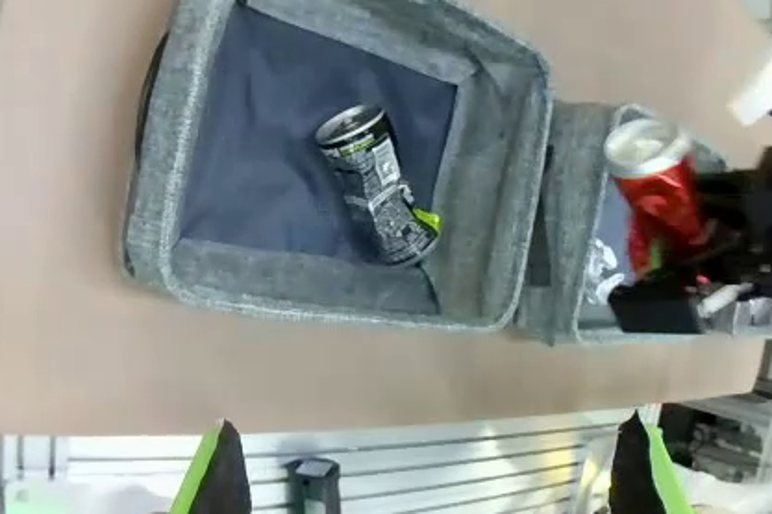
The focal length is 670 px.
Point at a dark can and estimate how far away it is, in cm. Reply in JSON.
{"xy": [354, 139], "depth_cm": 43.6}
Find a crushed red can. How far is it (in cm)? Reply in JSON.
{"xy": [650, 152], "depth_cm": 35.6}
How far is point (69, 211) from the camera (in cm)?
37.4
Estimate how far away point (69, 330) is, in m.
0.384
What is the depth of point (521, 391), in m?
0.660
